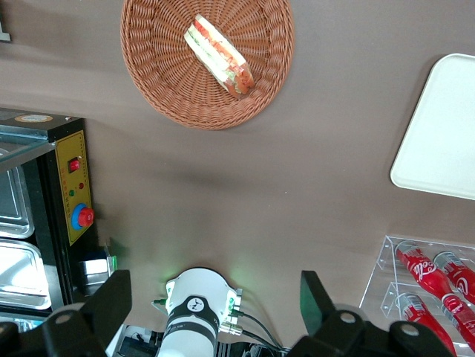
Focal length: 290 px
Give the end-effector-frame move to the sandwich, all three parts. Answer: 2.7 cm to the left; 21.0 cm up; 33.0 cm forward
